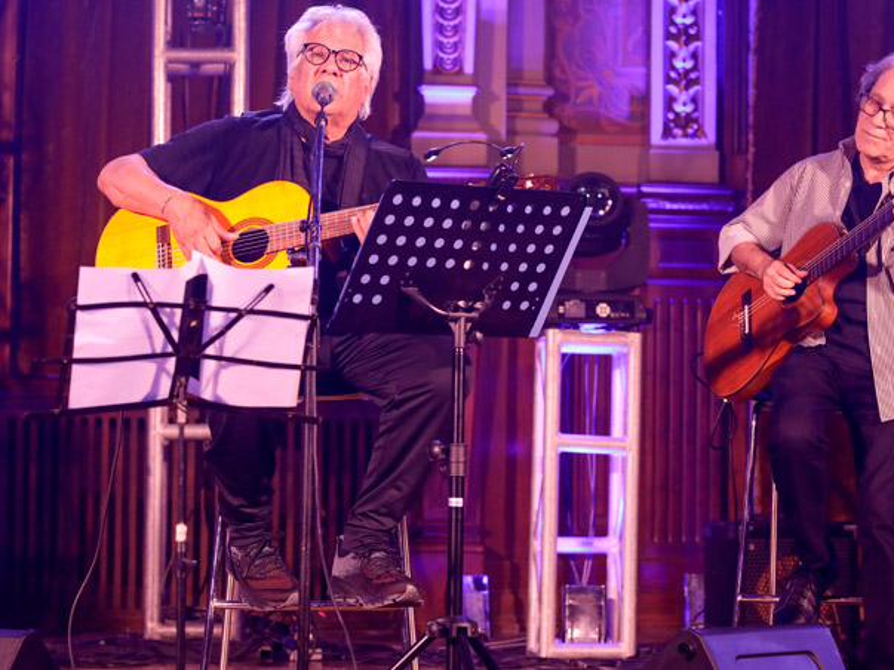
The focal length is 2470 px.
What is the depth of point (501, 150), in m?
5.227
